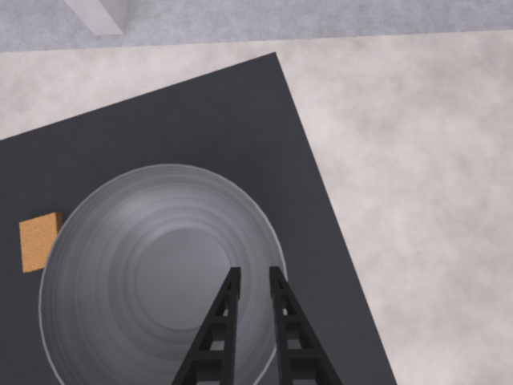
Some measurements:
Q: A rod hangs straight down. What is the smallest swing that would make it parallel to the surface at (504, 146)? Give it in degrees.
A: Roughly 90 deg.
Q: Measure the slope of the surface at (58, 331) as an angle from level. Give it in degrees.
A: Roughly 65 deg.
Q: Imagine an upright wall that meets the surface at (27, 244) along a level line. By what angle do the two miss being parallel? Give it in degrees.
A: Roughly 90 deg.
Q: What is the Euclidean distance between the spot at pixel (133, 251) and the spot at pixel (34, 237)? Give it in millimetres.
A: Roughly 122 mm.
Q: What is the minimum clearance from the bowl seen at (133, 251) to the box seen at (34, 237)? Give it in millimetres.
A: Roughly 52 mm.
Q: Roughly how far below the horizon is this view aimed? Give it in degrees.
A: Roughly 79 deg.
